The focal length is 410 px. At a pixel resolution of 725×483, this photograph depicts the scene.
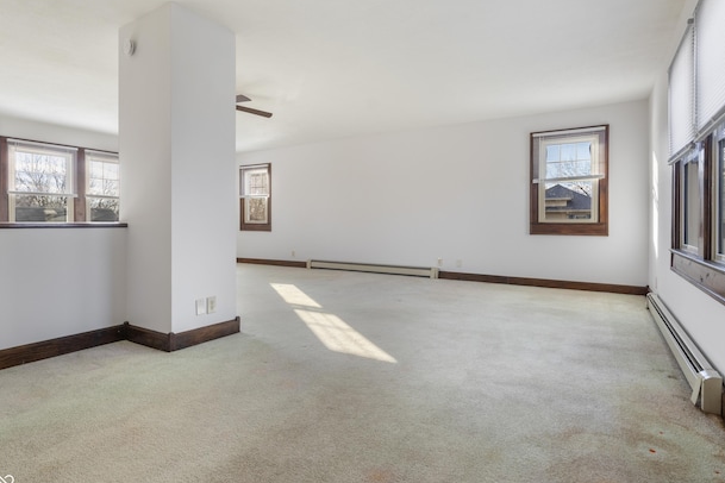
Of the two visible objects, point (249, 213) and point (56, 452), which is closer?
point (56, 452)

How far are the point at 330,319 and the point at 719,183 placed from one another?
3.10 m

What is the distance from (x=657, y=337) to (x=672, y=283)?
58cm

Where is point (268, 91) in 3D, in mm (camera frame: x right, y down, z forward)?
(-1158, -1853, 5081)

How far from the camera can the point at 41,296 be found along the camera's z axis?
2905mm

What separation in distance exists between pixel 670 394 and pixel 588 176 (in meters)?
4.13

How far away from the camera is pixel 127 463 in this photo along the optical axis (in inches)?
63.2

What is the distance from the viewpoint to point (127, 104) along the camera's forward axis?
10.9 feet

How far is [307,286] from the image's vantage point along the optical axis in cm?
610

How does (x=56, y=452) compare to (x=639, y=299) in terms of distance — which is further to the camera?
(x=639, y=299)

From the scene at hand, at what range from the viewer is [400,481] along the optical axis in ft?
4.88

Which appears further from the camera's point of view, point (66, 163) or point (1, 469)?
point (66, 163)

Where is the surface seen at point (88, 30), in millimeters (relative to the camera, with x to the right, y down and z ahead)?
(-2252, -1737, 3395)

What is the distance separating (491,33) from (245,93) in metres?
3.03

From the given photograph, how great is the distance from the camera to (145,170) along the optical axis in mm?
3219

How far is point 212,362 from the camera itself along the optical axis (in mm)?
2803

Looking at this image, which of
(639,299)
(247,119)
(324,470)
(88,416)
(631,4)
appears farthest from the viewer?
(247,119)

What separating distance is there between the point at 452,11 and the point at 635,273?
4391 mm

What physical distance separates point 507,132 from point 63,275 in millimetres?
5885

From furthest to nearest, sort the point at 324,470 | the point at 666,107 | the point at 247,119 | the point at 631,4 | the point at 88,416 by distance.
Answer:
the point at 247,119, the point at 666,107, the point at 631,4, the point at 88,416, the point at 324,470

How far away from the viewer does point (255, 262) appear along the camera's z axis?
930 centimetres

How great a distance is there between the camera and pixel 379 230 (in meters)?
7.68

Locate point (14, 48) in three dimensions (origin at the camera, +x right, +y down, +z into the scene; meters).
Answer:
(-3.15, -1.75, 3.74)
